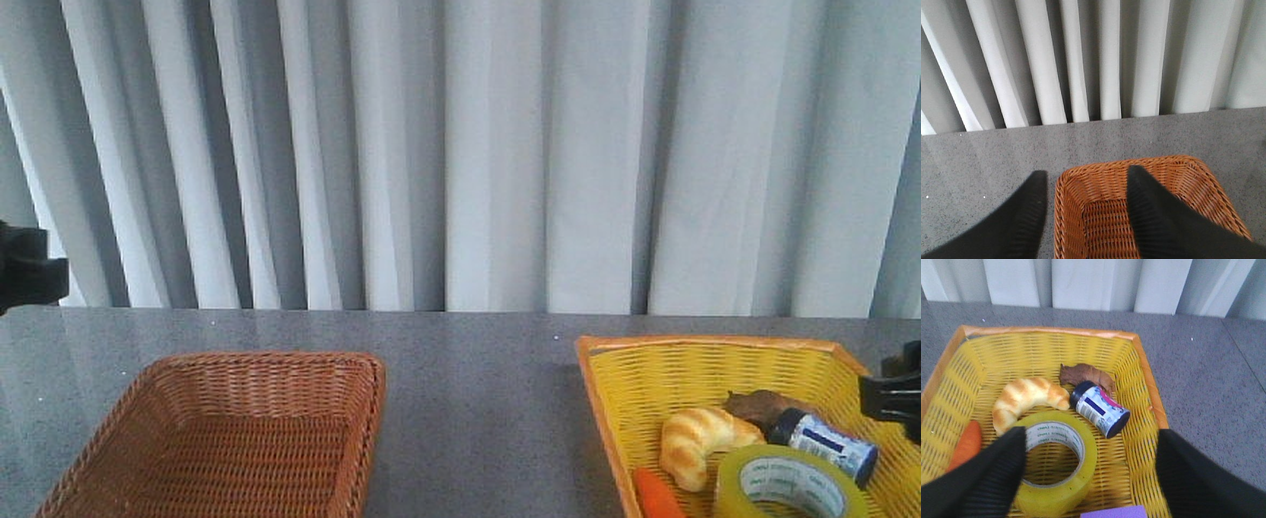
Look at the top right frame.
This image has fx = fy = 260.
Question: nearer the camera? the surface at <1133, 190> or the surface at <945, 234>
Answer: surface at <1133, 190>

Question: Quick one: depth of the brown wicker basket @ <1136, 161> in centimetres? Leave out the unit.
Answer: 44.8

Question: Q: distance between the surface at <1085, 144> and the brown wicker basket @ <1136, 161> in centimetres? Leave out the unit.
Answer: 16.9

Question: Report the depth value at the surface at <1245, 94>. Use centimetres. Leave out the unit.
Answer: 64.8

Question: The surface at <1245, 94> from the surface at <927, 100>, distance in centimetres? Leave out the unit.
Answer: 73.8

Question: Could you estimate how far the surface at <1208, 11> is from the camera in centimetres? Leave out the unit.
Answer: 51.1

Question: How far is the surface at <927, 100> from where the picture was taken in centimetres? Leave out the unit.
Answer: 58.8

Question: The surface at <1079, 98> is how far from the camera in centimetres? Leave out the unit.
Answer: 61.7

